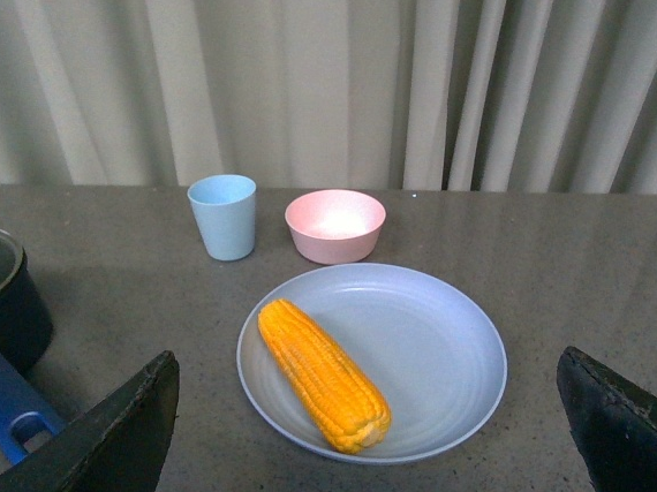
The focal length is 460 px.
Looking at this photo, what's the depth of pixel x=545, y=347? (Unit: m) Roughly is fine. 0.42 metres
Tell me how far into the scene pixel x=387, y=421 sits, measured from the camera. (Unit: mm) 320 millimetres
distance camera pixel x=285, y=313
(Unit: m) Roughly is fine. 0.40 metres
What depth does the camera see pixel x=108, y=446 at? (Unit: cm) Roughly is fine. 7 centimetres
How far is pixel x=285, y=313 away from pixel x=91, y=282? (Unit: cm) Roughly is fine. 26 centimetres
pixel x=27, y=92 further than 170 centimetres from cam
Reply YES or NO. NO
